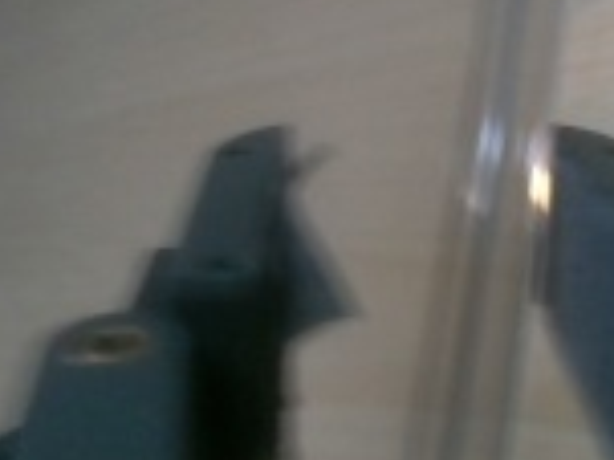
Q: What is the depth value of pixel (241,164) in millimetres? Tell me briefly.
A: Looking through the camera, pixel (241,164) is about 98 millimetres away.
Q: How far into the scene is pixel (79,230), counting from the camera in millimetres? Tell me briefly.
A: Looking through the camera, pixel (79,230) is about 245 millimetres away.
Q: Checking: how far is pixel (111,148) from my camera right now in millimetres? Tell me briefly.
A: The camera's distance to pixel (111,148) comes out to 240 millimetres.
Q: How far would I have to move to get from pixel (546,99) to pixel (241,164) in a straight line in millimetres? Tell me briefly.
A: Going straight from pixel (546,99) to pixel (241,164) covers 45 millimetres.
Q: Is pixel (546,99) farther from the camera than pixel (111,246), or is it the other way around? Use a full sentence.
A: Of the two, pixel (546,99) and pixel (111,246), the farther is pixel (111,246).
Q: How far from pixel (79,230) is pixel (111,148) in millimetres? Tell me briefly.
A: Between pixel (111,148) and pixel (79,230), the distance is 24 millimetres.
